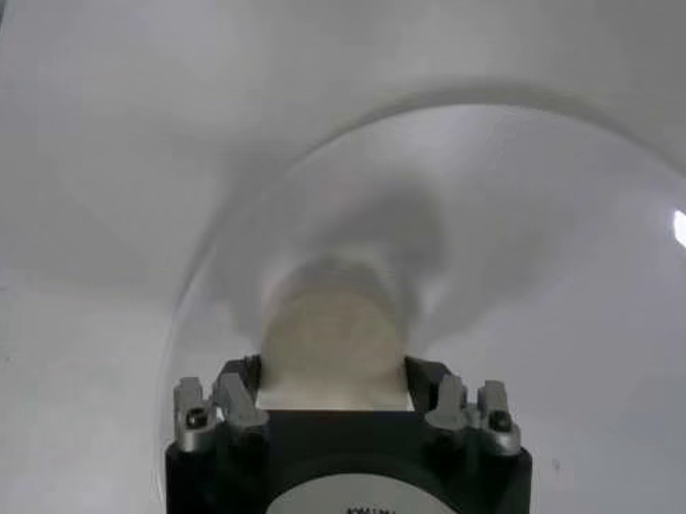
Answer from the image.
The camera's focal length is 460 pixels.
Checking: how far is the baozi near (331, 335) from my camera right now in centimeters? Number only.
Answer:
22.0
Is the camera more than 50 centimeters away from pixel (57, 423)?
Answer:
no
Estimate the distance between the camera and pixel (678, 488). In centimeters, please. Number only.
Answer:
24.9
